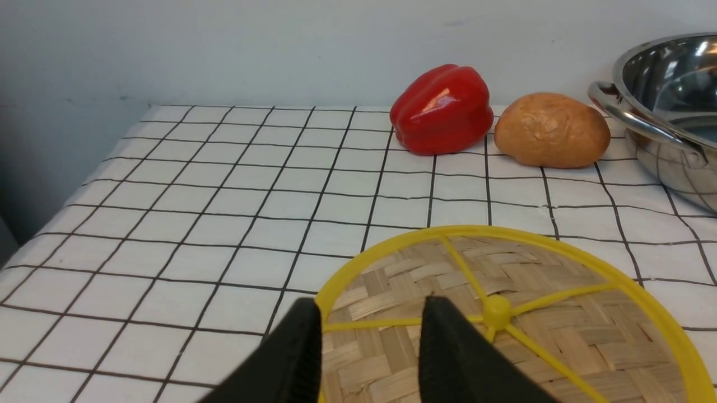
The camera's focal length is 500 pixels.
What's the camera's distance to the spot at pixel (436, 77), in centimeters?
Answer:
42.2 centimetres
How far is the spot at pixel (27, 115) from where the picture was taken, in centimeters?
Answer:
56.7 centimetres
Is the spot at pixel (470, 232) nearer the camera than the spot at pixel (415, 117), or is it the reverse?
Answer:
The spot at pixel (470, 232)
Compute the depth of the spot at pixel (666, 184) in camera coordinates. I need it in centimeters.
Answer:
38.3 centimetres
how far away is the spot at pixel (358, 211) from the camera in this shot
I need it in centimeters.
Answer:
38.3 centimetres
